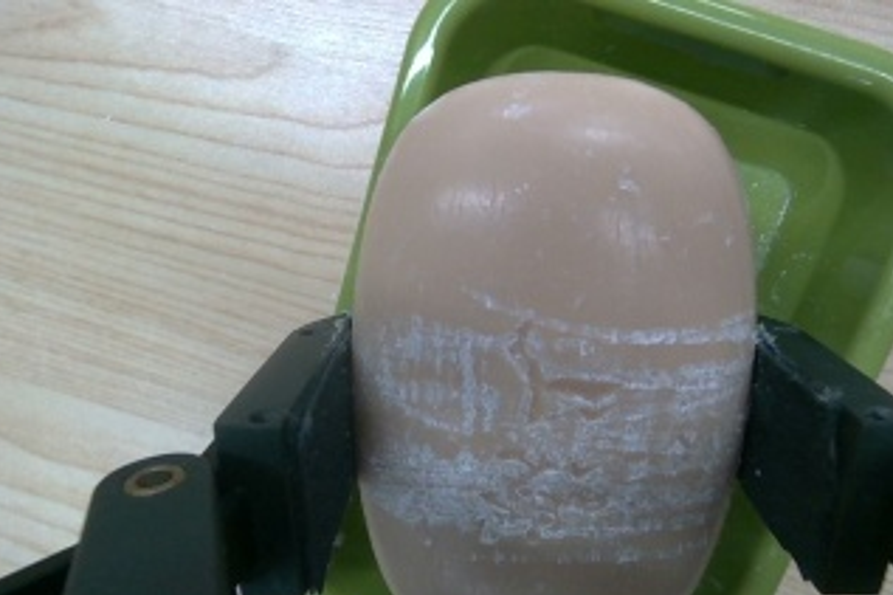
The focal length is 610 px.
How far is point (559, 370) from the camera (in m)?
0.073
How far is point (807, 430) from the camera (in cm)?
7.4
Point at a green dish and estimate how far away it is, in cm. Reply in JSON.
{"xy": [832, 119], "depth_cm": 10.6}
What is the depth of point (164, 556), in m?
0.055
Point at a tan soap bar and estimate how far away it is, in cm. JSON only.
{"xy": [553, 317], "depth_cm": 7.2}
